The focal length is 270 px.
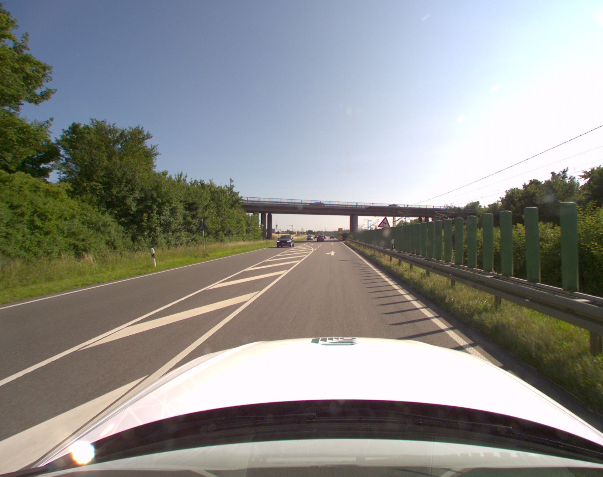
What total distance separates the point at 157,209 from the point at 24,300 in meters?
12.6

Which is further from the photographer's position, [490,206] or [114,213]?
[490,206]

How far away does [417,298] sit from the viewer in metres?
6.12

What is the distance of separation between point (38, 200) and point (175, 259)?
6959 millimetres

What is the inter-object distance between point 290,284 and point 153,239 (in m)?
15.8

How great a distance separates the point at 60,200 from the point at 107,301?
42.0ft

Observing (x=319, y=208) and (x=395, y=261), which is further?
(x=319, y=208)

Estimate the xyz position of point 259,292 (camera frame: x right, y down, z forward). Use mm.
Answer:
(-1078, 1429, 7519)

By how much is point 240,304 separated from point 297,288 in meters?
1.99

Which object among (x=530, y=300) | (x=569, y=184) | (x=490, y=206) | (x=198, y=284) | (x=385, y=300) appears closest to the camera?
(x=530, y=300)

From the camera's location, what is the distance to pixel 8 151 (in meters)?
10.7

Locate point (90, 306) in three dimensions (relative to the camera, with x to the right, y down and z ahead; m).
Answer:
(-4.69, 1.50, 6.72)

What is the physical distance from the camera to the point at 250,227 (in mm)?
47462

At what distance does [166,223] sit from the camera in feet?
71.0

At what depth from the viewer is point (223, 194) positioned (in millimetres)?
34102

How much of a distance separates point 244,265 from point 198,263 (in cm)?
380

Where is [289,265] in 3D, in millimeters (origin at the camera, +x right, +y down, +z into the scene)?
(-528, 1343, 14235)

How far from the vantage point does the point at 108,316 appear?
5.68 meters

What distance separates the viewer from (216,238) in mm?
34593

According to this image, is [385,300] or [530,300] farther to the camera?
[385,300]

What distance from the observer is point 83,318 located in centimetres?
571

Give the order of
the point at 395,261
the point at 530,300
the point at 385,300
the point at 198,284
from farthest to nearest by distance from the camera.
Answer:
the point at 395,261 → the point at 198,284 → the point at 385,300 → the point at 530,300

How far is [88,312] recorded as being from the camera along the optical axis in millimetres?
6045
